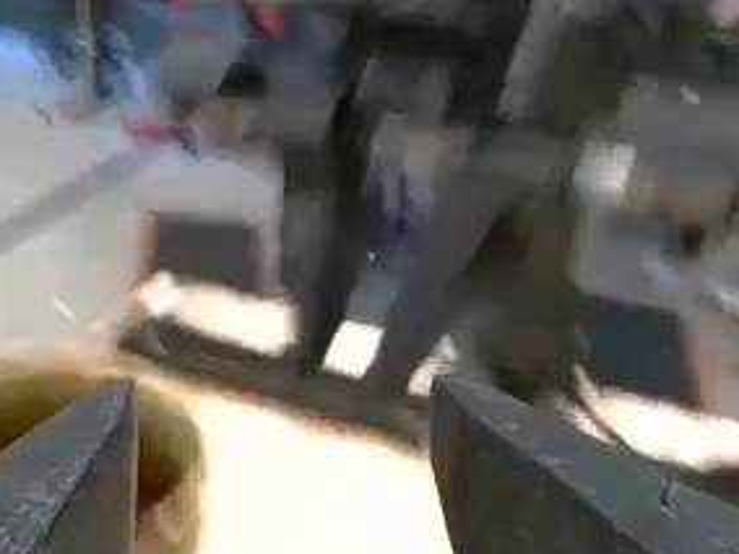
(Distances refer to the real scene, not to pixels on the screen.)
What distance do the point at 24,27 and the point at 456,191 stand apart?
537.6cm

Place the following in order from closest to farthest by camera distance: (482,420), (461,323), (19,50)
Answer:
(482,420) < (461,323) < (19,50)

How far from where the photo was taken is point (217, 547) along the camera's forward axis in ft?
2.073

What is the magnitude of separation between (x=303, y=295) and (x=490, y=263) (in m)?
0.056

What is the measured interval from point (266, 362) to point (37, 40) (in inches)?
187.84

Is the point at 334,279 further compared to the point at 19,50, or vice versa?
the point at 19,50

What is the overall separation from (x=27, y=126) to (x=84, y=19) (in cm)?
106.2

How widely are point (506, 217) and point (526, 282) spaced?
0.025 metres

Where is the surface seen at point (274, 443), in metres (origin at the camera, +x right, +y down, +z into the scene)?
(-0.089, 0.152, 0.769)

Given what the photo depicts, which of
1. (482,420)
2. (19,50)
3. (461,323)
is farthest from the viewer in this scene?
(19,50)

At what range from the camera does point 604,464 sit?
0.084 meters

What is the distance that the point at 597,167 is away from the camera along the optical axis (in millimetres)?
232

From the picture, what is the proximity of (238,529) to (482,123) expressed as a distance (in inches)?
19.81

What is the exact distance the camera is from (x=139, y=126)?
4.365 meters

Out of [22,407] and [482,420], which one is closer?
[482,420]

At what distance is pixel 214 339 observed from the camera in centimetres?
90.5

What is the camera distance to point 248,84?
0.846 ft

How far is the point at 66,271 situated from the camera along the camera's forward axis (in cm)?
269.0

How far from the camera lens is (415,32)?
21.2cm

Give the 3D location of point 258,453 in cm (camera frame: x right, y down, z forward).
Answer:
(-10.1, 15.9, 75.1)

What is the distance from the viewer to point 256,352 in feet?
2.932

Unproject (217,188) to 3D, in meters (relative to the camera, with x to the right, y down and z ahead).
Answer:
(-0.692, -0.397, 3.725)
